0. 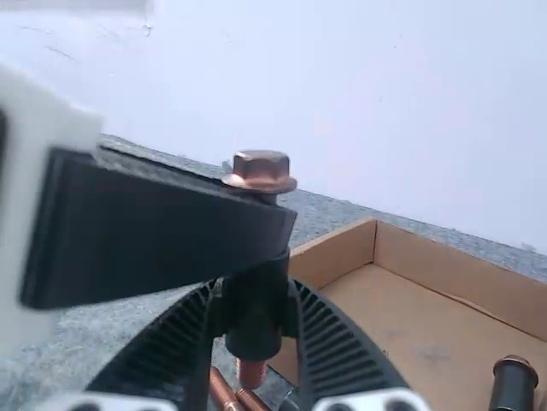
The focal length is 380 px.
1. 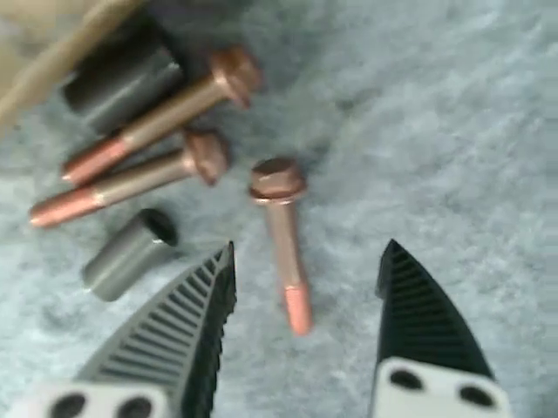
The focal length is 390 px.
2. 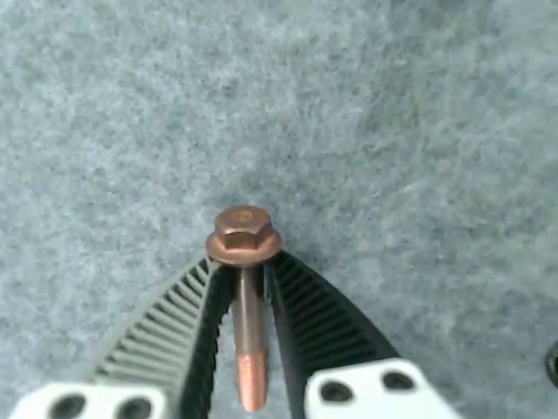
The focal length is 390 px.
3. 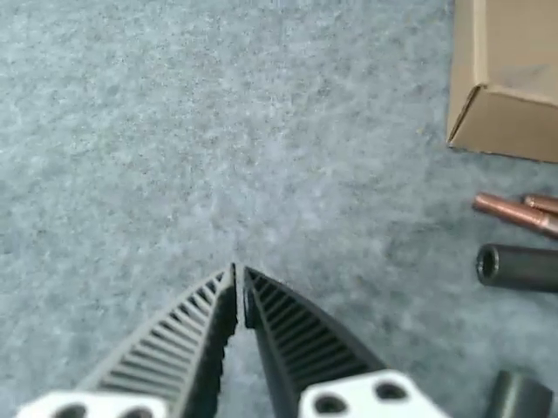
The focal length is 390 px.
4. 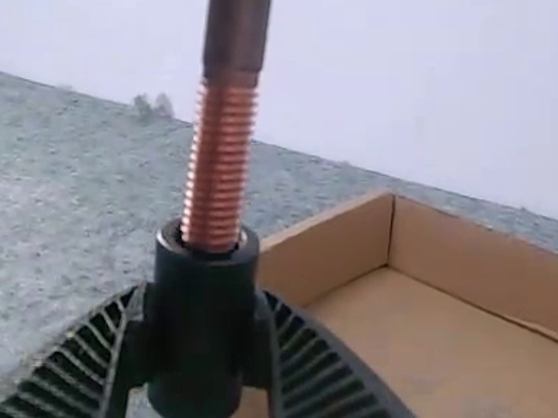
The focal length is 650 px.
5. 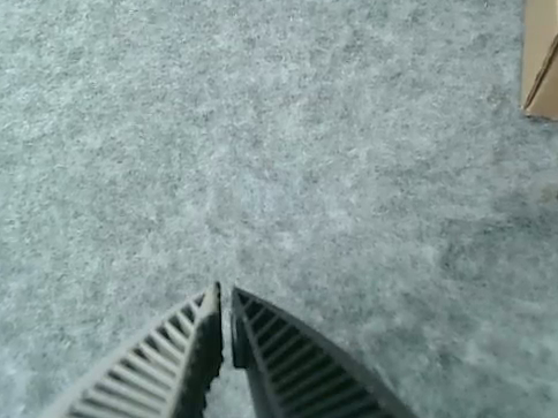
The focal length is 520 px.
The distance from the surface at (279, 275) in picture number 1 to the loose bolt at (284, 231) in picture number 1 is 2.2 cm.
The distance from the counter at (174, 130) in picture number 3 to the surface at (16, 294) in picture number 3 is 10.4 cm.
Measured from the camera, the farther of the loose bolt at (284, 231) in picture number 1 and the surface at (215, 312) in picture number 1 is the loose bolt at (284, 231) in picture number 1.
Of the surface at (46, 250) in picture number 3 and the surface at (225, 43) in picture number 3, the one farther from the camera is the surface at (225, 43) in picture number 3.
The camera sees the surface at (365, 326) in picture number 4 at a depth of 28.7 cm.
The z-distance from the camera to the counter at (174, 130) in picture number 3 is 20.0 cm.
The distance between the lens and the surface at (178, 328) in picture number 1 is 9.4 cm.
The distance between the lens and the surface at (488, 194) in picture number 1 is 13.8 cm.
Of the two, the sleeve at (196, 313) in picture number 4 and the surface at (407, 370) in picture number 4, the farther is the surface at (407, 370) in picture number 4.
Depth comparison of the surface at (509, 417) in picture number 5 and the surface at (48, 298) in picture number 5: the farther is the surface at (48, 298) in picture number 5.
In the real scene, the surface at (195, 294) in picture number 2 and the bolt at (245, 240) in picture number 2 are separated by 1.9 cm, point to point.
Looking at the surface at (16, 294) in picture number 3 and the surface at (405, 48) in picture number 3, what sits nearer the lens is the surface at (16, 294) in picture number 3.
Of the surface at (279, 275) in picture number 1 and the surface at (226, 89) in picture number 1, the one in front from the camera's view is the surface at (226, 89) in picture number 1.
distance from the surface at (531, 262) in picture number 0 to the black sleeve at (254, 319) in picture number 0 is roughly 33.5 cm
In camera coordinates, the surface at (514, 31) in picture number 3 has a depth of 21.3 cm.
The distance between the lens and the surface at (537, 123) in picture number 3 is 17.3 cm.
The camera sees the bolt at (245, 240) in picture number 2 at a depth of 10.7 cm.
